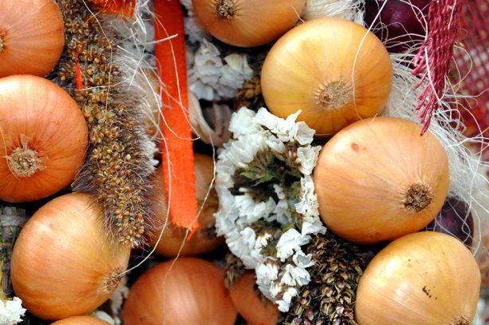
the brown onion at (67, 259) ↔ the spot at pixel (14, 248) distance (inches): 1.1
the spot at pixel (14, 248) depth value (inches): 16.8
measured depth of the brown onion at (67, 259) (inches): 16.4
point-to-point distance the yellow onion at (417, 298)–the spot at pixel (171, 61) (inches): 7.0
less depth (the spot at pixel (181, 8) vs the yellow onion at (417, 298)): yellow onion at (417, 298)
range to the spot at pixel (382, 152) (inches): 16.2
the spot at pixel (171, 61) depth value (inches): 18.8
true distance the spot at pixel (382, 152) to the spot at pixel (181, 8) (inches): 5.7
